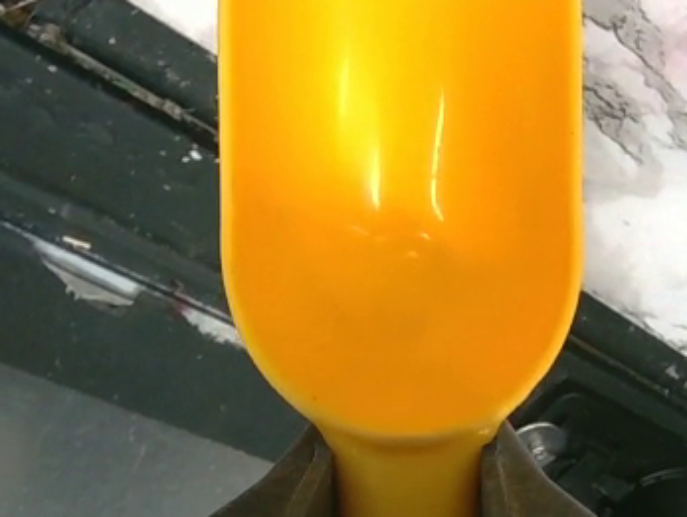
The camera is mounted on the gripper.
**Question:** Checking: how far is pixel column 632, row 472 from my camera right now (meters)?
**Answer:** Relative to the camera, pixel column 632, row 472 sits at a depth of 0.366 meters.

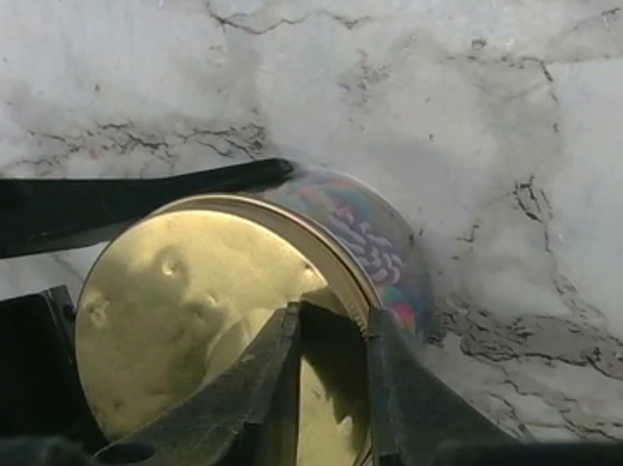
**Question:** Checking: how far is pixel column 253, row 355 from my camera right now (meters)?
**Answer:** Relative to the camera, pixel column 253, row 355 sits at a depth of 0.115 meters.

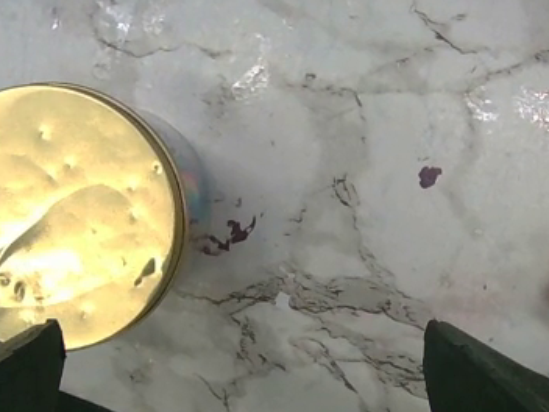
**Question:** Checking: how far is pixel column 439, row 141 from my camera right now (meters)?
**Answer:** Relative to the camera, pixel column 439, row 141 sits at a depth of 0.241 meters.

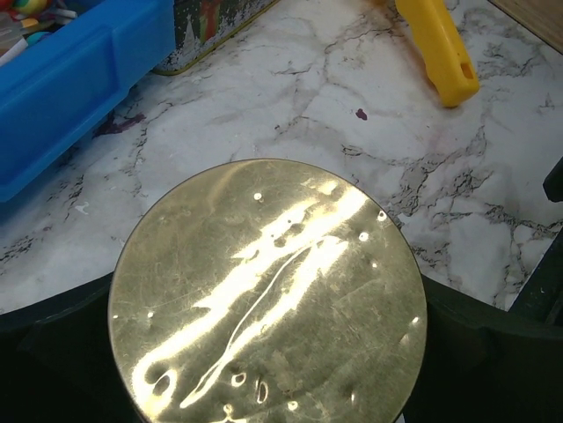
**Question:** Checking: how far is pixel column 281, row 221 from my camera right now (meters)?
**Answer:** Relative to the camera, pixel column 281, row 221 sits at a depth of 0.093 meters.

